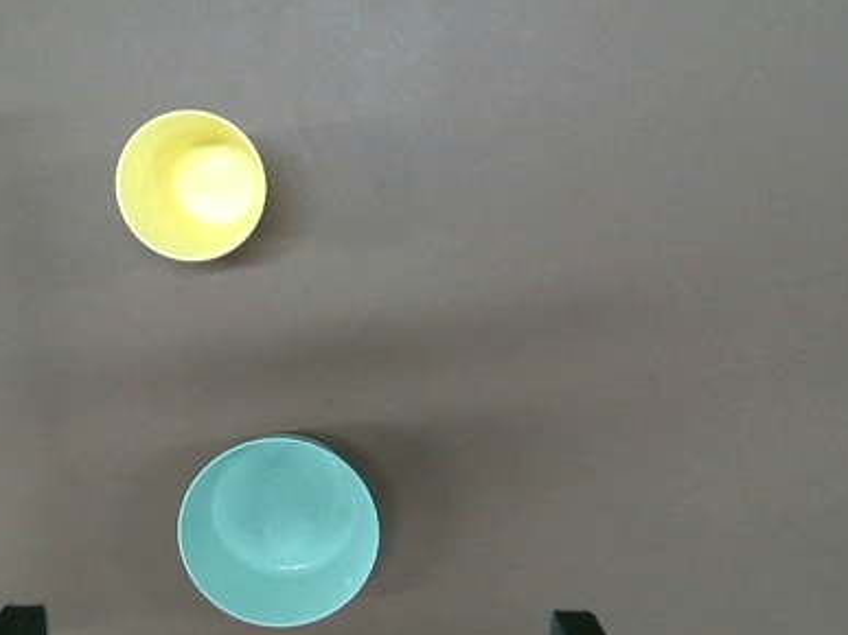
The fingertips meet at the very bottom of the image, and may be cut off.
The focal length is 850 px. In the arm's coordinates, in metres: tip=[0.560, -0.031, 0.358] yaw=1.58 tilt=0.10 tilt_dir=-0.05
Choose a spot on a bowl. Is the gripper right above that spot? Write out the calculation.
Bowl: at (279, 524)
Spot straight below the gripper: (344, 291)
Gap right in the picture ≈ -0.045 m
Gap up in the picture ≈ -0.152 m
Picture right, in the arm's axes = (cos(yaw), sin(yaw)) = (cos(1.58), sin(1.58)) = (-0.009, 1.000)
Picture up, in the arm's axes = (-sin(yaw), cos(yaw)) = (-1.000, -0.009)
Move = gap right × picture right + gap up × picture up = -0.045 × (-0.009, 1.000) + (-0.152) × (-1.000, -0.009) = (0.152, -0.044) m
New position = tip + move = (0.560, -0.031) + (0.152, -0.044) = (0.712, -0.075) m
Distance to move = √(0.152² + (-0.044)²) = 0.158 m
Lined up (within 0.02 m)? 0.158 ≥ 0.02, so no
